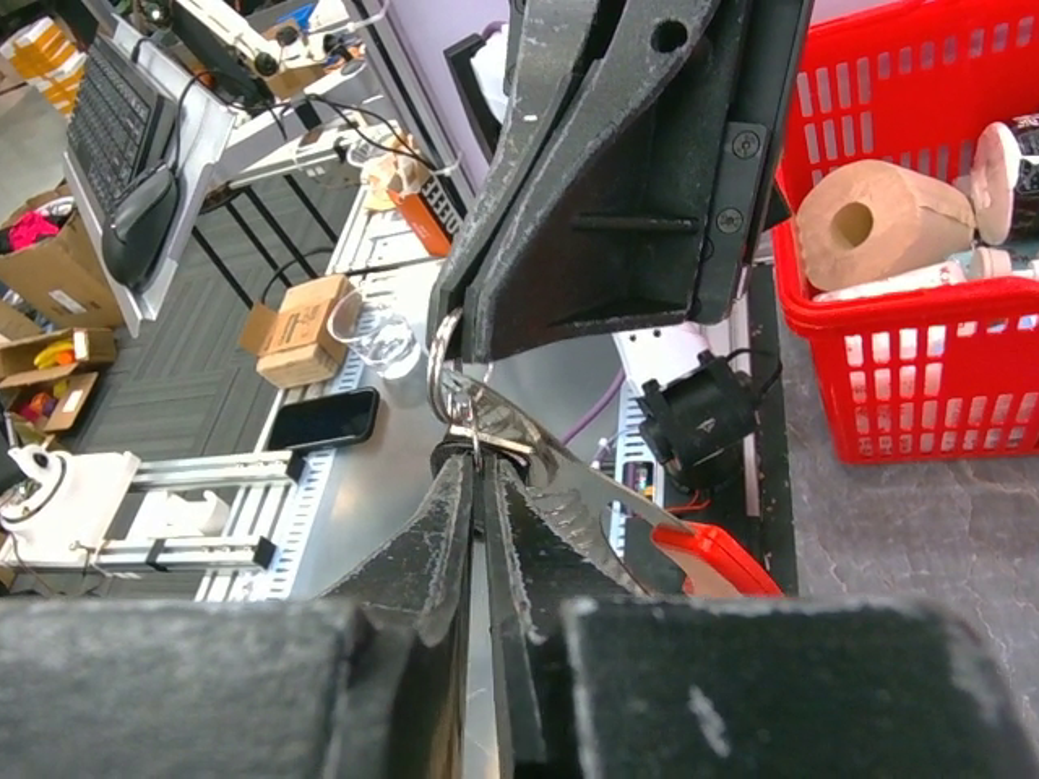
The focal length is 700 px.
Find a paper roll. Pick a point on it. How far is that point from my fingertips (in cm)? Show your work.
Where the fingertips would meet: at (477, 474), depth: about 14.9 cm
Paper roll: at (883, 219), depth: about 57.5 cm
Ahead = object depth - fingertip depth = 57.5 - 14.9 = 42.6 cm
Right of the fingertips: about 33.0 cm
Down from the fingertips: about -15.9 cm
Straight-line distance = sqrt(ahead^2 + right^2 + down^2) = sqrt(42.6^2 + 33.0^2 + (-15.9)^2) = 56.2 cm
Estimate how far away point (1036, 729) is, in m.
0.45
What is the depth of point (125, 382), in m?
2.55
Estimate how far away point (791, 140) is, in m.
0.62
